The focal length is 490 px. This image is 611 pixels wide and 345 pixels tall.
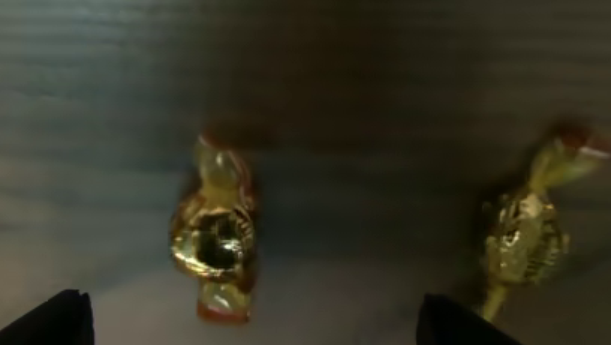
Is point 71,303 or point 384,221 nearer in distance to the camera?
point 71,303

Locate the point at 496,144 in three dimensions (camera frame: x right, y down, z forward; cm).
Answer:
(4.8, -0.7, 12.8)

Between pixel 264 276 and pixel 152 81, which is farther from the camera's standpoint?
pixel 264 276

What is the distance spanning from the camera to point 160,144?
120 millimetres

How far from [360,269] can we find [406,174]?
0.097ft

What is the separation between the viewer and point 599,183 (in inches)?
5.30

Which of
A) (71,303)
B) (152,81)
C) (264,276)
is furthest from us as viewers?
(264,276)

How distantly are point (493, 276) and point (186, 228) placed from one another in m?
0.08

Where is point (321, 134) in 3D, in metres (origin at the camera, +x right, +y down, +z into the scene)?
(0.004, -0.010, 0.122)

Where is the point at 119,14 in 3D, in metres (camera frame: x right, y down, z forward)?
(-0.043, -0.036, 0.107)

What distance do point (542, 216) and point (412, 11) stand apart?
0.190 feet

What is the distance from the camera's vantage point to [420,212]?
133 mm

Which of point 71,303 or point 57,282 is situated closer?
point 71,303

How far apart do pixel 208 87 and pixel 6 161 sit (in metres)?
0.06

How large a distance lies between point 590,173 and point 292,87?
81 mm

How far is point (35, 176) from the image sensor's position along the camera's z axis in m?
0.12

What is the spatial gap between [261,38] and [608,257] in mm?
112

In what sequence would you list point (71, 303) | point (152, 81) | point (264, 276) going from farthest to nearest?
1. point (264, 276)
2. point (152, 81)
3. point (71, 303)

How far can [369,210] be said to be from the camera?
13.2 centimetres

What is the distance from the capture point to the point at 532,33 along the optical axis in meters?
0.12

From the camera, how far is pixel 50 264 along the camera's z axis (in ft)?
0.43

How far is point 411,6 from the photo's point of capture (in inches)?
4.44

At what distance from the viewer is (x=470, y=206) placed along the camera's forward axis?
5.25 inches
